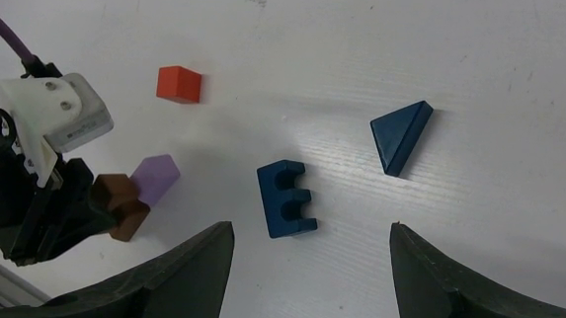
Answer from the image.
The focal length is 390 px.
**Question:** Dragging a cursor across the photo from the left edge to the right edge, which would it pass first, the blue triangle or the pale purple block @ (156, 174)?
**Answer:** the pale purple block

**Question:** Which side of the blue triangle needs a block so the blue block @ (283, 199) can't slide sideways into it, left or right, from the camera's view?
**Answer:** left

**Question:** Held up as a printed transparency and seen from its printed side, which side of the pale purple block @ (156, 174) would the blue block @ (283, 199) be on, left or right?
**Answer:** right

